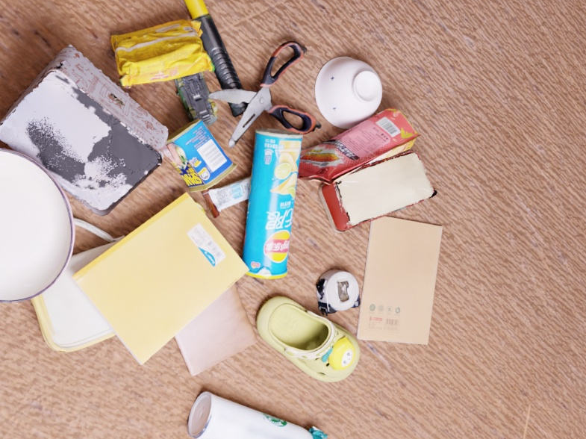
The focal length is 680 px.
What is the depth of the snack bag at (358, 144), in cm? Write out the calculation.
Edge pixels: (298, 176), (411, 124)
Actual size ~ 19.2 cm
Apparent size = sqrt((411 - 298)**2 + (176 - 124)**2) = 124 px
Depth = focal length * actual size / apparent size = 680 * 19.2 / 124 = 105.3 cm
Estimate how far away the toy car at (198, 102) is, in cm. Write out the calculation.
Edge pixels: (187, 75), (208, 125)
Actual size ~ 7.8 cm
Apparent size = sqrt((208 - 187)**2 + (125 - 75)**2) = 54 px
Depth = focal length * actual size / apparent size = 680 * 7.8 / 54 = 98.2 cm
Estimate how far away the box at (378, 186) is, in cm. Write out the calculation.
Edge pixels: (327, 208), (425, 171)
Actual size ~ 16.7 cm
Apparent size = sqrt((425 - 327)**2 + (208 - 171)**2) = 105 px
Depth = focal length * actual size / apparent size = 680 * 16.7 / 105 = 108.2 cm
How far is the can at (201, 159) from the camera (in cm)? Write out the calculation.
Edge pixels: (177, 131), (217, 183)
Actual size ~ 9.1 cm
Apparent size = sqrt((217 - 177)**2 + (183 - 131)**2) = 66 px
Depth = focal length * actual size / apparent size = 680 * 9.1 / 66 = 93.8 cm
